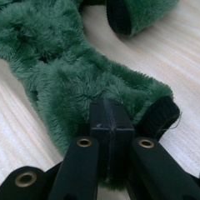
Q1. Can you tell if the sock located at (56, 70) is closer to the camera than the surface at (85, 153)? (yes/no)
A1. No.

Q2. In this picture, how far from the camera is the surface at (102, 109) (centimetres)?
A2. About 8.5 centimetres.

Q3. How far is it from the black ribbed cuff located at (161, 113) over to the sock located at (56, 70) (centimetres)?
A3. About 5.7 centimetres.

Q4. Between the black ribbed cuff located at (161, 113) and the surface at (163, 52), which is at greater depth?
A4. The surface at (163, 52).

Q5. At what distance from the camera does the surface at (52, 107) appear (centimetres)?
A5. About 8.9 centimetres.

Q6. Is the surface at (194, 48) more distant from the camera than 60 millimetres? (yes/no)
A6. Yes.

